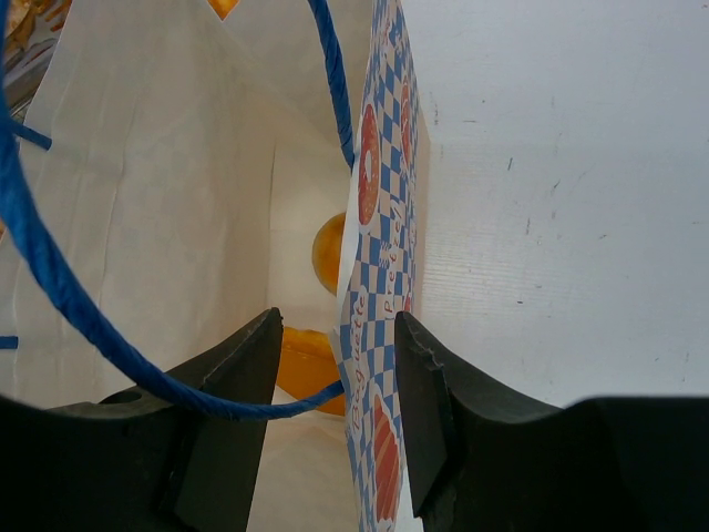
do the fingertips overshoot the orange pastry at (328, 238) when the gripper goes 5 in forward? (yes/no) no
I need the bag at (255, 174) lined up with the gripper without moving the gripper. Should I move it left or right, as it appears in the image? right
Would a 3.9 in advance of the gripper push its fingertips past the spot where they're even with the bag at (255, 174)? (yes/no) no
